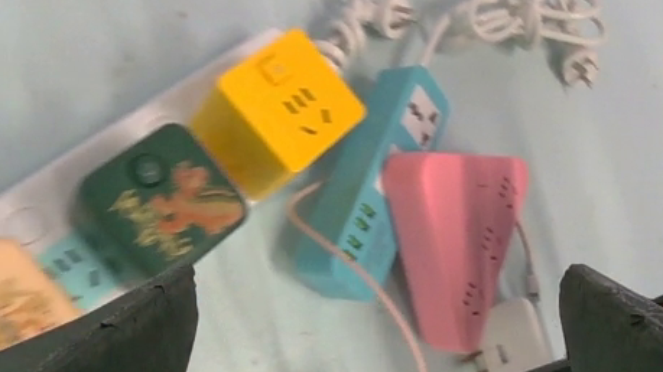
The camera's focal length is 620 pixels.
### Viewing this photo upside down, on which side of the plug @ (510, 342) does the blue strip @ (366, 183) appear: left or right?
right

### To swap the places of the plug @ (510, 342) and the blue strip @ (366, 183), which way in the image must the blue strip @ (366, 183) move, left or right?
right

### Reading the picture as a north-up map, is the blue strip @ (366, 183) further north than the pink strip @ (457, 241)?
yes

